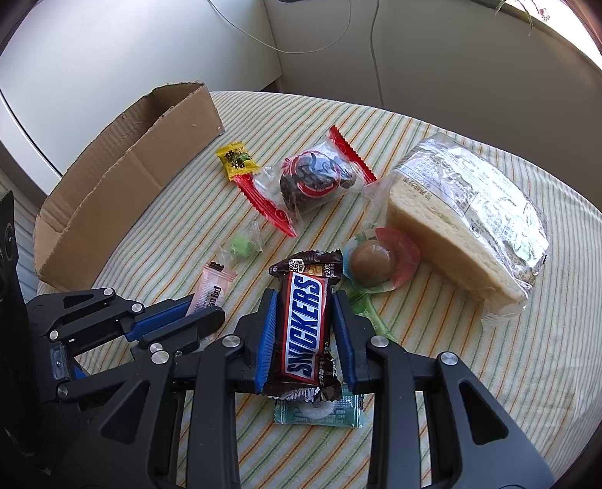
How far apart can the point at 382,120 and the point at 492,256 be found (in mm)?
170

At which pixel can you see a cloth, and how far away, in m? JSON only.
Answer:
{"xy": [473, 340], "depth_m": 0.102}

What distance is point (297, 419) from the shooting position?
0.097 metres

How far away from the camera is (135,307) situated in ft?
0.363

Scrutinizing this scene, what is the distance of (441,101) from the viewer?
0.399m

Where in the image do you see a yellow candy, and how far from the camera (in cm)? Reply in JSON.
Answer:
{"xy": [236, 161], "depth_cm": 19.0}

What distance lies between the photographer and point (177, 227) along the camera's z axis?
0.585 ft

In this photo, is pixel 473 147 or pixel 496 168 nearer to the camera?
pixel 496 168

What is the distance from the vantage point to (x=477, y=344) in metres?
0.100

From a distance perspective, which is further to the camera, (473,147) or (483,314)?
(473,147)

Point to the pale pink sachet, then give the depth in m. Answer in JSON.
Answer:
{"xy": [215, 288], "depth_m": 0.137}

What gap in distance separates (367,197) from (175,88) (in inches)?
10.69

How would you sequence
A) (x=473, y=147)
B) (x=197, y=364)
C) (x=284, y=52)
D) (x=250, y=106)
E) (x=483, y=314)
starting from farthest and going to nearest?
1. (x=284, y=52)
2. (x=250, y=106)
3. (x=473, y=147)
4. (x=483, y=314)
5. (x=197, y=364)

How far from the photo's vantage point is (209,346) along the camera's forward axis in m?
0.074

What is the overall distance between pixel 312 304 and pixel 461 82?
0.557 meters

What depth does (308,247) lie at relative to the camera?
0.151 metres

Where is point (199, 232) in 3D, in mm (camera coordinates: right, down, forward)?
(-79, -9, 171)

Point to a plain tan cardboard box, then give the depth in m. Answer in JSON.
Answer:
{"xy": [121, 168], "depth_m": 0.149}

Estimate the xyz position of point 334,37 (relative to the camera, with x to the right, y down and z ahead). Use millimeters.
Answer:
(81, -495, 398)

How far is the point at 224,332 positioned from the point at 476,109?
61.6cm

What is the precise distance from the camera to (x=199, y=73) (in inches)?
14.73
